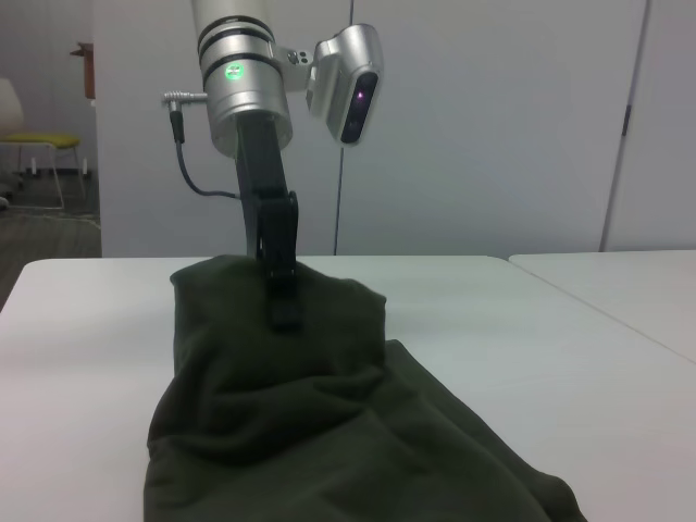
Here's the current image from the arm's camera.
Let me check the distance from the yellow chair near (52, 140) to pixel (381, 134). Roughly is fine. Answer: 332 centimetres
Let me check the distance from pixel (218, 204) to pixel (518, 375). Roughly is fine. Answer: 62 centimetres
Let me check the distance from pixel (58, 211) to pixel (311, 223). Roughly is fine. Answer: 313 centimetres
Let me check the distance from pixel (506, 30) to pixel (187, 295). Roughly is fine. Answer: 67 centimetres
